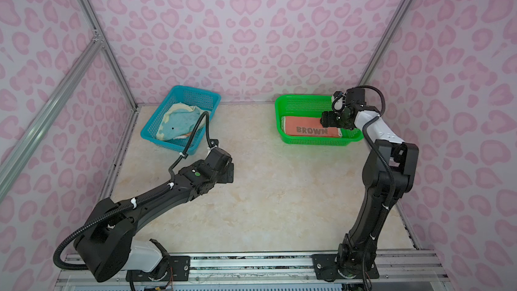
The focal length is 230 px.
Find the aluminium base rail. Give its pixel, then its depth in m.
(424, 272), 0.739 m
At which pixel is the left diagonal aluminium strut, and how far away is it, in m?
(23, 150), 0.581 m
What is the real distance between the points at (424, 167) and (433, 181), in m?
0.054
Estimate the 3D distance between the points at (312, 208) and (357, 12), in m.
0.790
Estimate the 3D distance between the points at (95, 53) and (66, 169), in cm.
43.6
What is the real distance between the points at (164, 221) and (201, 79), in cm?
66.5
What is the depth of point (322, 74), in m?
1.132
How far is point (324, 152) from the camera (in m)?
1.037
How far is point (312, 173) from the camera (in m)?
0.977
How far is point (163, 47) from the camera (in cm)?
101.2
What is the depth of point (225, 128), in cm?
113.0
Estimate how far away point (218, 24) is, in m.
0.946
